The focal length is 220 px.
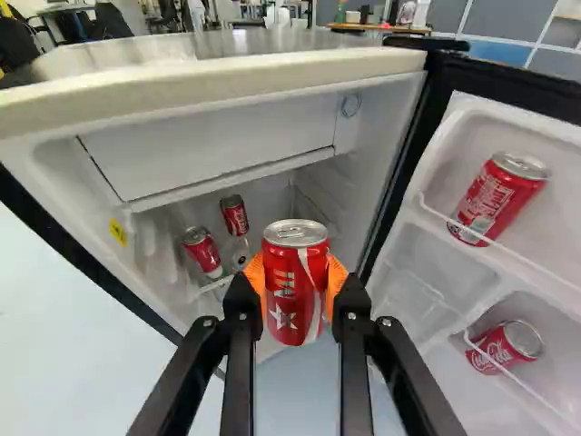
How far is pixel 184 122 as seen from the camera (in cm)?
22.1

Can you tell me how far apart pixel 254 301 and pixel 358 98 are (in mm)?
326

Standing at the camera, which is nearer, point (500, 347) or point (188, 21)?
point (500, 347)

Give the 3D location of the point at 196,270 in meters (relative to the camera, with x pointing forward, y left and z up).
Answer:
(0.488, 0.230, -0.094)

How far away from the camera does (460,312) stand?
0.331 metres

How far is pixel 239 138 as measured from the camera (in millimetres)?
264

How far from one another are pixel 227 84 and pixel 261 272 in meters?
0.162

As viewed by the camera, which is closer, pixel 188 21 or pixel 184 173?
pixel 184 173

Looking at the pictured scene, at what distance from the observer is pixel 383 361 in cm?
11.6

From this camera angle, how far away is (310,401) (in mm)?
655

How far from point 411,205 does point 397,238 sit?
7.1cm

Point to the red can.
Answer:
(293, 292)

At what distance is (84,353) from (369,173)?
102.8 centimetres

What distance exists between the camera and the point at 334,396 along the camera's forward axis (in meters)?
0.653

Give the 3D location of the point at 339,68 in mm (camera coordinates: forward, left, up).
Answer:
(219, -42, 163)

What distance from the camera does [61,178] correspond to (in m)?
0.186

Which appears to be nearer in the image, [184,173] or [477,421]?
[184,173]

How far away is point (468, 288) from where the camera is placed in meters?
0.309
